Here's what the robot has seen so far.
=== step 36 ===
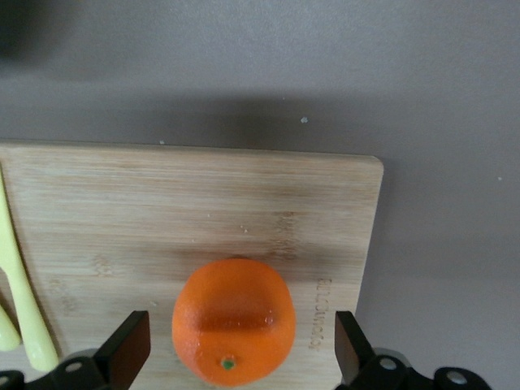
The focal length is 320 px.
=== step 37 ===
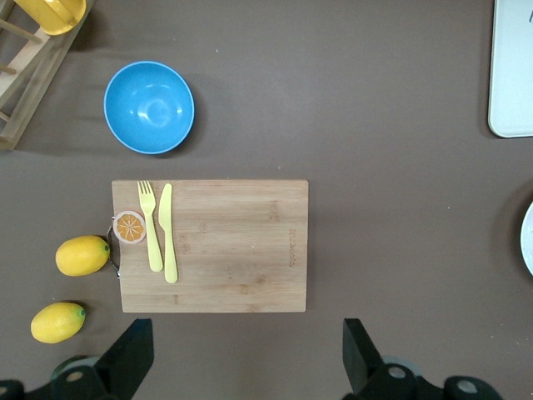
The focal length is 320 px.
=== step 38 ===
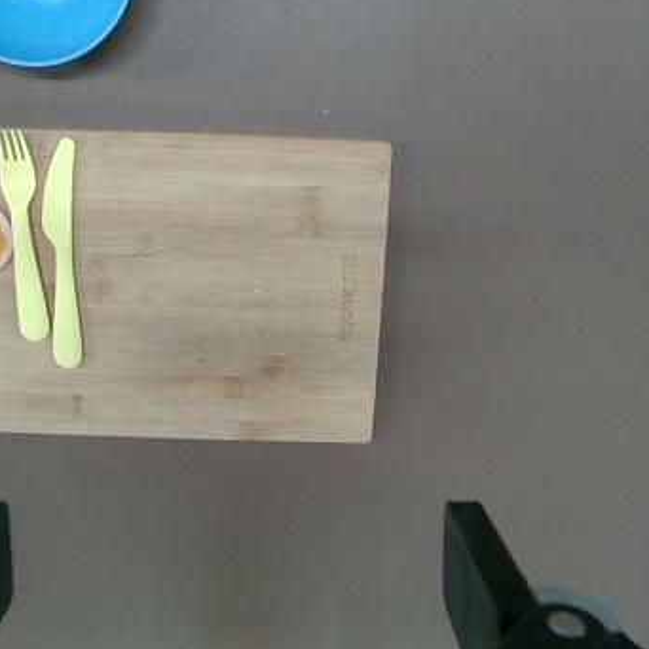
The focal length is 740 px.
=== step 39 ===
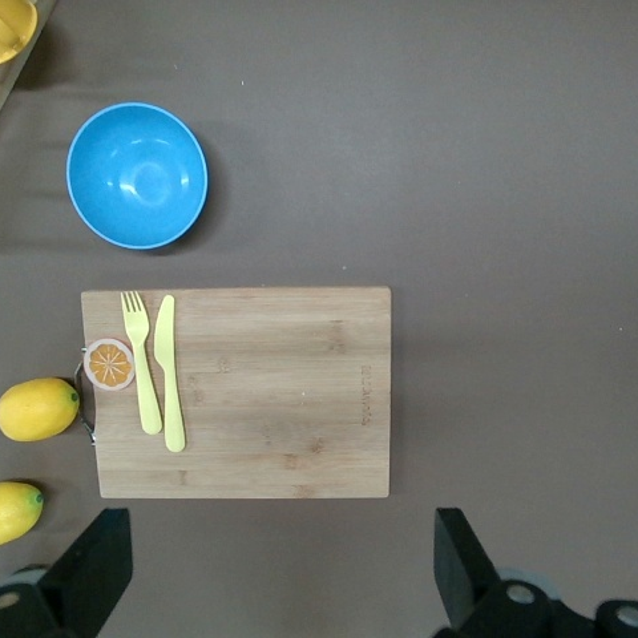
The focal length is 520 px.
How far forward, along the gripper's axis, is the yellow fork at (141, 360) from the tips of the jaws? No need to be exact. 388 millimetres
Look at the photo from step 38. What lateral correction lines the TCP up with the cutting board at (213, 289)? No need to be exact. left: 37 millimetres
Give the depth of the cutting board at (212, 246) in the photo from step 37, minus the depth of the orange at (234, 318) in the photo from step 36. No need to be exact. 390 millimetres
